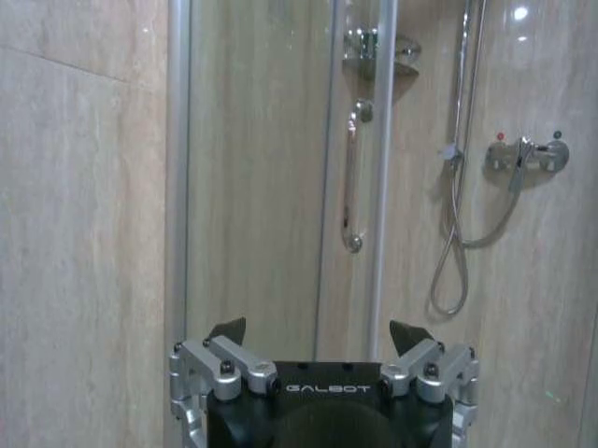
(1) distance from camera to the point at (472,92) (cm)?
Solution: 103.4cm
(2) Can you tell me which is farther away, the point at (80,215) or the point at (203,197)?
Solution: The point at (203,197)
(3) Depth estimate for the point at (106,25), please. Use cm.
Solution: 53.6cm
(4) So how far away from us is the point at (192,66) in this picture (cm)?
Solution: 62.5cm
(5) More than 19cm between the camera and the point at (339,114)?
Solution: Yes
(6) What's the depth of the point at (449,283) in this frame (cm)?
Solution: 105.3cm
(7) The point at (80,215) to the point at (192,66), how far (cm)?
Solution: 30.3cm
